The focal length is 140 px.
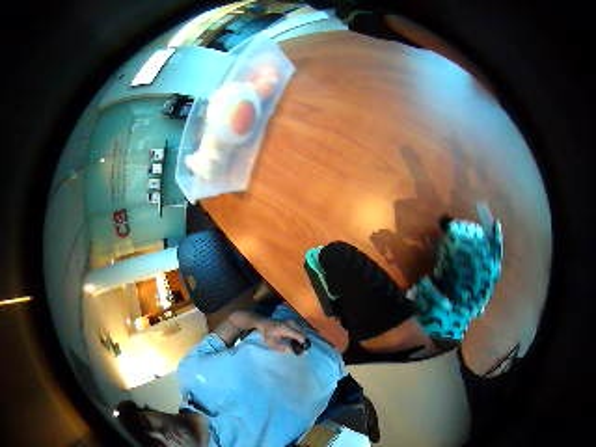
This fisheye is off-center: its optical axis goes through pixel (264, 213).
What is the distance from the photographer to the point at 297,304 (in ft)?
0.691
